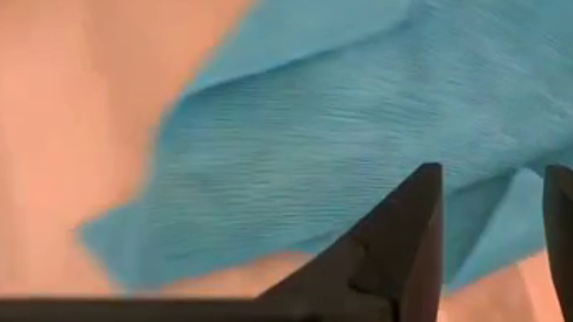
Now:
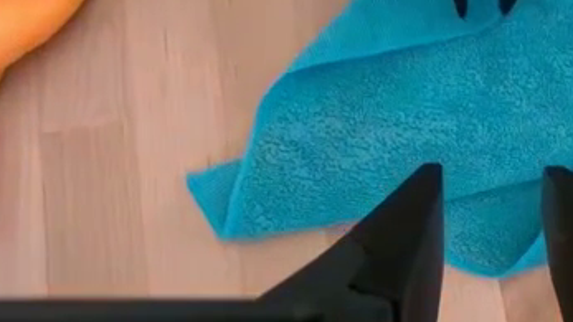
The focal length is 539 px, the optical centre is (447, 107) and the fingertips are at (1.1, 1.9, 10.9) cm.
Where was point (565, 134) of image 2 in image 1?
[500, 131]
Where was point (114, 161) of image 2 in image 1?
out of view
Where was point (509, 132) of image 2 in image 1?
[438, 135]
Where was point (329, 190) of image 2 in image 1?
[238, 224]
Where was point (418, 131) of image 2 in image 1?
[336, 145]
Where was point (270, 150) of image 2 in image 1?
[170, 187]
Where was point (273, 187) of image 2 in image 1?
[176, 228]
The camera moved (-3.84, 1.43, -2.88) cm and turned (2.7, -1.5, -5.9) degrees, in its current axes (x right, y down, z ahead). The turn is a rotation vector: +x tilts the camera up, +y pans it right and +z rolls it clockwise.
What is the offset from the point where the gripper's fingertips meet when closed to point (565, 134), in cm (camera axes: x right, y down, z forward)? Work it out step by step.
Match in image 1: (500, 131)
Lens distortion: small
Without the rotation = (500, 131) rotated by (-2.7, 1.5, 5.9) degrees = (510, 163)
Shift in x = 510 − 565 = -55 px
Pixels from centre = 510 − 447 = 63 px
Depth = (focal length × move right − pixels from centre × move ahead) ÷ shift = (539 × (-3.84) − 63 × (-2.88)) ÷ (-55) = (-2069.76 − (-181.44)) ÷ (-55) = -1888.32 ÷ (-55) = 34.3 cm
Right of the camera = (x − centre x) × depth ÷ focal length = (565 − 447) × 34.3 ÷ 539 = 7.5 cm
Down from the camera = (y − centre y) × depth ÷ focal length = (134 − 107) × 34.3 ÷ 539 = 1.7 cm
Offset = (right, down, depth) − fingertips = (7.5, 1.7, 34.3) − (1.1, 1.9, 10.9) = (6.4, -0.2, 23.4) cm
If I closed now, would that point be between the fingertips? no
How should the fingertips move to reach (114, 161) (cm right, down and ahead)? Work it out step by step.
Match in image 1: out of view, so can't triangulate
Depth by eye ≈ 29.1 cm
Right of the camera = (x − centre x) × depth ÷ focal length = (114 − 447) × 29.1 ÷ 539 = -18.0 cm
Down from the camera = (y − centre y) × depth ÷ focal length = (161 − 107) × 29.1 ÷ 539 = 2.9 cm
Offset = (right, down, depth) − fingertips = (-18.0, 2.9, 29.1) − (1.1, 1.9, 10.9) = (-19.1, 1.0, 18.2) cm
If I closed now, would that point be between the fingertips? no
